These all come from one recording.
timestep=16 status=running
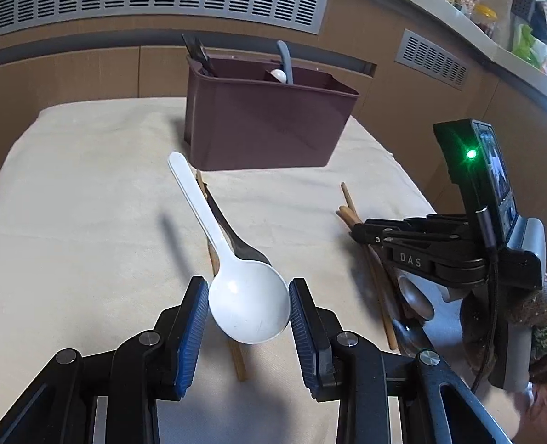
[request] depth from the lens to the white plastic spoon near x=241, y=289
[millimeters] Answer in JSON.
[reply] {"result_mm": 136}
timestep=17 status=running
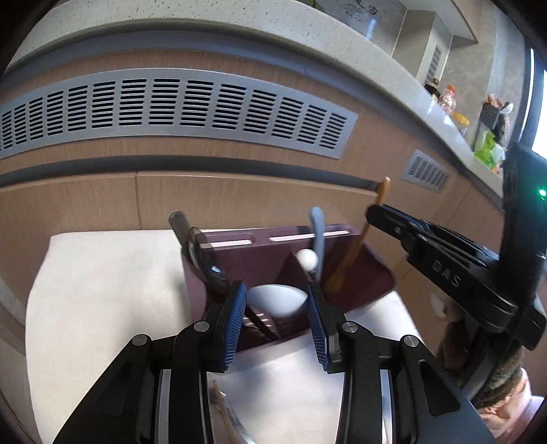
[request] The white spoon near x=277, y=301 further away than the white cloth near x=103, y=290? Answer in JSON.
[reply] {"result": false}
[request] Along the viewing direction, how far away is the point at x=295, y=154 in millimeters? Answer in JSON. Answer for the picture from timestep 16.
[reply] {"result_mm": 318}
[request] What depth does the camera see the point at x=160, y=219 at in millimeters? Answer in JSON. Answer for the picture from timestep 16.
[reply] {"result_mm": 228}
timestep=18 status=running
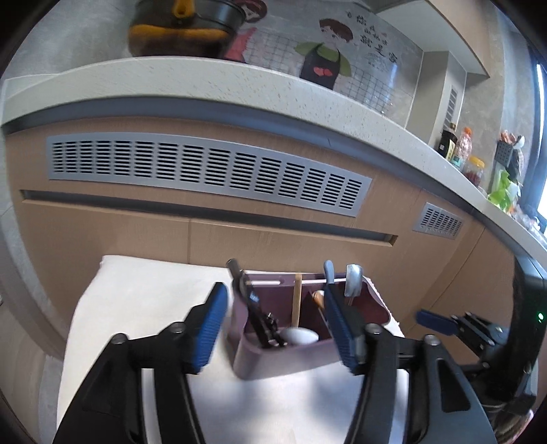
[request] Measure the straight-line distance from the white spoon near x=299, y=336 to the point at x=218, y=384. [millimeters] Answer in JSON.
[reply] {"result_mm": 127}
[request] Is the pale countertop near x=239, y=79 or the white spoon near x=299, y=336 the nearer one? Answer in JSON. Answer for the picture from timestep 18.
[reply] {"result": "white spoon"}
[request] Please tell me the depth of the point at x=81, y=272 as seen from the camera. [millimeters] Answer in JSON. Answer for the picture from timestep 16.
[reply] {"result_mm": 172}
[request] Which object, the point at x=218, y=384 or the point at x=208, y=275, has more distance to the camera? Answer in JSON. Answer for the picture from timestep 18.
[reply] {"result": "point at x=208, y=275"}
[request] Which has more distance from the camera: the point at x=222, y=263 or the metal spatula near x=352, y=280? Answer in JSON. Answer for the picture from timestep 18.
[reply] {"result": "point at x=222, y=263"}
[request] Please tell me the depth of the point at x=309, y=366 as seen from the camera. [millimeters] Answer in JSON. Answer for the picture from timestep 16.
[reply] {"result_mm": 75}
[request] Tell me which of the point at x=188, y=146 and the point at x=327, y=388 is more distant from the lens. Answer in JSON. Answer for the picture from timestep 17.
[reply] {"result": "point at x=188, y=146"}
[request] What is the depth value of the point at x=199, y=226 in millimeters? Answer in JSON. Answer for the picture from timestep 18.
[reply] {"result_mm": 325}
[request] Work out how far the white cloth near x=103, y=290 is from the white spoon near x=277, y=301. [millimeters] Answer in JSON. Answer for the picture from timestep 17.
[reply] {"result_mm": 208}
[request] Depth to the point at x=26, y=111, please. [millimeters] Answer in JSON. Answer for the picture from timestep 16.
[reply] {"result_mm": 309}
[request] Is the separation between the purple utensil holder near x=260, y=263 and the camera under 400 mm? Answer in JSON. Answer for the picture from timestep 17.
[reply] {"result": true}
